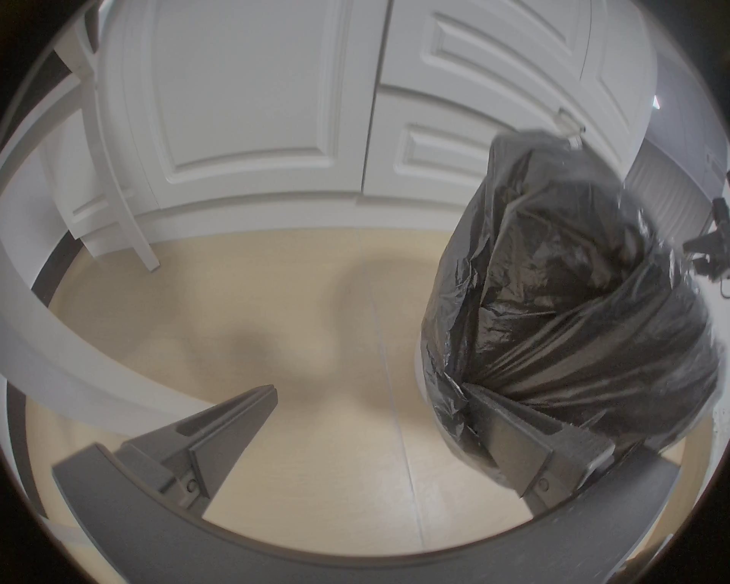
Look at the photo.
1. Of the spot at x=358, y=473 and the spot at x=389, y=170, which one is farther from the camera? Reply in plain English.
I think the spot at x=389, y=170.
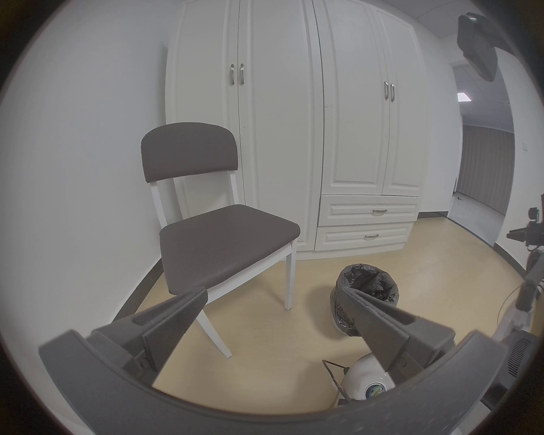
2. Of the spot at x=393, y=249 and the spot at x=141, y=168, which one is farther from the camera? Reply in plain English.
I think the spot at x=393, y=249.
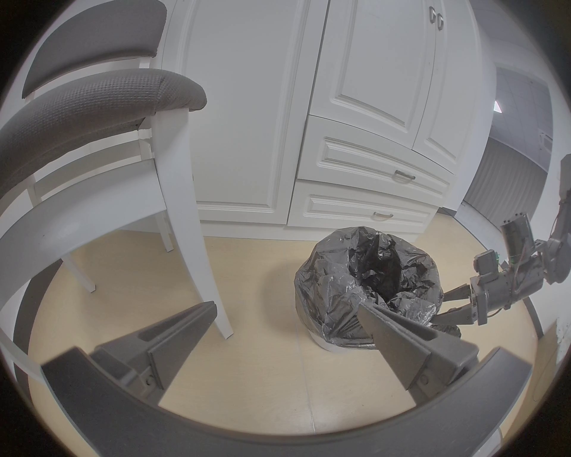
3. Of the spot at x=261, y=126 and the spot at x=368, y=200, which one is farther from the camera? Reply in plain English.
I think the spot at x=368, y=200.
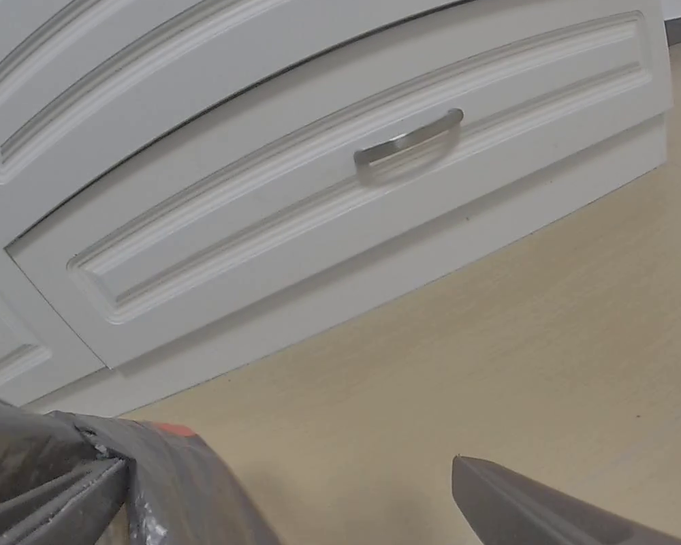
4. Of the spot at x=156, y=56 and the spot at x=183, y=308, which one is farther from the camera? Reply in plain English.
I think the spot at x=183, y=308.
